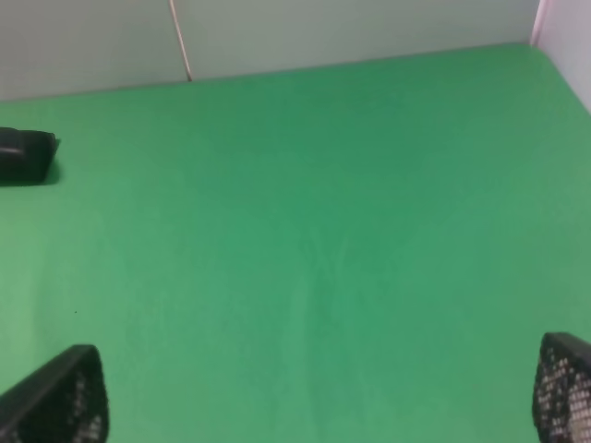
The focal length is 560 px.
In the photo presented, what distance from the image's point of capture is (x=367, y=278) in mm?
434

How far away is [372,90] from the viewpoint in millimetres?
605

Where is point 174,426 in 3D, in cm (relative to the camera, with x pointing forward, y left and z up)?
(36.4, 7.9, -13.1)

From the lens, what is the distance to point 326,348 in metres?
0.396

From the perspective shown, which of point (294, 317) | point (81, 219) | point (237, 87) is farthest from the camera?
point (237, 87)

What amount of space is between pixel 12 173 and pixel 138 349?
235 mm

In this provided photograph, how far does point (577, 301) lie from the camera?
1.344 ft

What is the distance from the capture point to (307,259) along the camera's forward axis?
451 mm

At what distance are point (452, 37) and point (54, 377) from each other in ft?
2.071

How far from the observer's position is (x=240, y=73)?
0.647 meters

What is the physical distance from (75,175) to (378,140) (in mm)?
292

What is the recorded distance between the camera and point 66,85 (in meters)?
0.643

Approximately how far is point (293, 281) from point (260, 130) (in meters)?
0.195

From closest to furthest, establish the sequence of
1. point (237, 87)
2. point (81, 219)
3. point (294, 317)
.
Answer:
1. point (294, 317)
2. point (81, 219)
3. point (237, 87)

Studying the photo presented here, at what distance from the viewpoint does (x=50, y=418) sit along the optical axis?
9.1cm

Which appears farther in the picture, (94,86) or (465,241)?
(94,86)

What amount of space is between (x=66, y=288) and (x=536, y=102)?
0.472m

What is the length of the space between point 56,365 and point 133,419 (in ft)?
0.974

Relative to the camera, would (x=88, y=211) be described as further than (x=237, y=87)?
No

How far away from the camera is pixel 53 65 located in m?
0.628

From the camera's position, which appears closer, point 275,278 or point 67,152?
point 275,278

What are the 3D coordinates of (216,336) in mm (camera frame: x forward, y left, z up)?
(408, 58, -82)

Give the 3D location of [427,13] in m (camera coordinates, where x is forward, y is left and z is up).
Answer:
(0.618, -0.141, 0.229)
